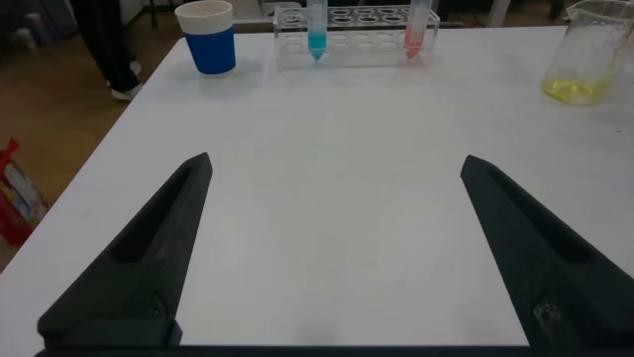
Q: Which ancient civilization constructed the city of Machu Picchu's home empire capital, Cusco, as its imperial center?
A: The Inca civilization
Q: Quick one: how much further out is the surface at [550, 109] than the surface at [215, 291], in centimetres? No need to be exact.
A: About 17 cm
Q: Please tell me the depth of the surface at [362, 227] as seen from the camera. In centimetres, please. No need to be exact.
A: About 28 cm
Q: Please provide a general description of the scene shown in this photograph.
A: The photograph shows a white tabletop with a blue and white cup, a clear rack with two tubes containing blue and pinkish-red liquid, and a clear beaker containing yellow liquid. Two dark gripper fingers extend into view from the lower corners. A brown floor and part of a person's leg are visible in the background.
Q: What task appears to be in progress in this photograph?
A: Handling laboratory containers on a table
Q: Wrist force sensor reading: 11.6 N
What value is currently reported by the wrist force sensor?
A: The wrist force sensor reports 11.6 N.
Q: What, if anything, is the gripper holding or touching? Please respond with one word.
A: Nothing
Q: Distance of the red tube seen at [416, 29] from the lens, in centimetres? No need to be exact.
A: About 46 cm
